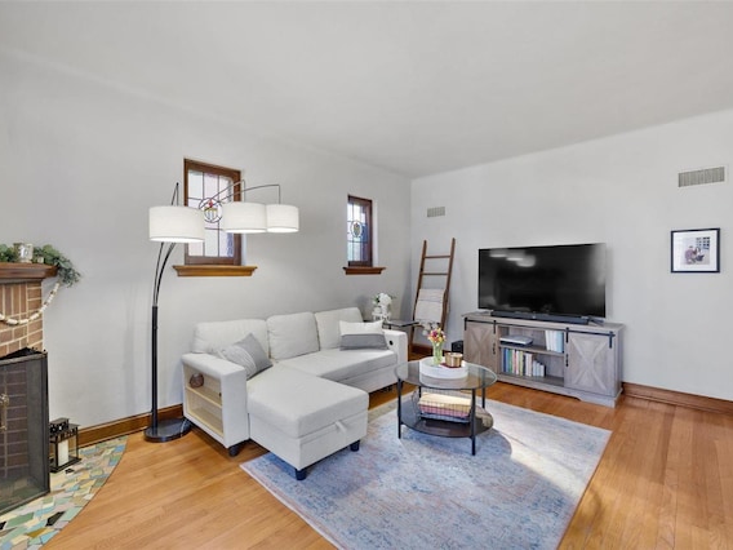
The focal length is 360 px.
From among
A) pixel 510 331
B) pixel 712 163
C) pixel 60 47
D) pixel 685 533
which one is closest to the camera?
pixel 685 533

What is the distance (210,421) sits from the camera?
277 cm

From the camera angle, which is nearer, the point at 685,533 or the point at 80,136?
the point at 685,533

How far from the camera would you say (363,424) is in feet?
8.56

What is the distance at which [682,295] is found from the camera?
359 centimetres

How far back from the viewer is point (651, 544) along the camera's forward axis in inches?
70.6

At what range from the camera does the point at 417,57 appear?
2.44m

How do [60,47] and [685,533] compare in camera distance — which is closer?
[685,533]

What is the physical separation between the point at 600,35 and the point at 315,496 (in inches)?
129

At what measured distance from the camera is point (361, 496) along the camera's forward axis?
2.12 metres

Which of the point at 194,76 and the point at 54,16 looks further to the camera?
the point at 194,76

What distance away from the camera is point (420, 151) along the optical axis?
4430 millimetres

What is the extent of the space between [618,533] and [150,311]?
3.43m

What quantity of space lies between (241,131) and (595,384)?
4.35 meters

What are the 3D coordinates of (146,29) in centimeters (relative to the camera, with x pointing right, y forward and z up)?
(-132, 211, 147)

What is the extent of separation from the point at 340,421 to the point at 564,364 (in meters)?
2.73

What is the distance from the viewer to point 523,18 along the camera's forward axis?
208 cm

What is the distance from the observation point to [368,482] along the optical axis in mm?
2258

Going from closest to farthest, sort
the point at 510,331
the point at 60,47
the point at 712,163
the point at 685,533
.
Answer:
1. the point at 685,533
2. the point at 60,47
3. the point at 712,163
4. the point at 510,331

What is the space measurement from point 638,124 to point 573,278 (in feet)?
5.35

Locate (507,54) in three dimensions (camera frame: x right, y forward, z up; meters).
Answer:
(0.94, 2.42, 1.47)

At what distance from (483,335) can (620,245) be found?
1739 mm

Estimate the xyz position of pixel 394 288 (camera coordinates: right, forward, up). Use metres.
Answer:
(0.41, 5.42, -0.21)
